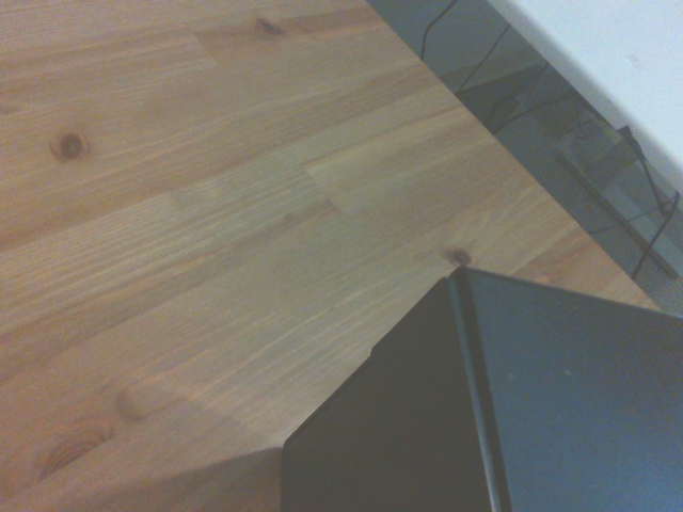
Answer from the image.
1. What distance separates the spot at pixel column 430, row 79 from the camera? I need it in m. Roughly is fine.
0.53 meters
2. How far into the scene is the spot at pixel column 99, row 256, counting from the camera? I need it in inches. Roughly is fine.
13 inches
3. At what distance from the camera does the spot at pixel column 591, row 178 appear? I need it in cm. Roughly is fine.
147 centimeters
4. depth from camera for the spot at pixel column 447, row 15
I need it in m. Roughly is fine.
1.37 meters
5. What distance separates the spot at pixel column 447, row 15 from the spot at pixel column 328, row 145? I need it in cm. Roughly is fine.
106 centimeters
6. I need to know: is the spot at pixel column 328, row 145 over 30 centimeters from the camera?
yep
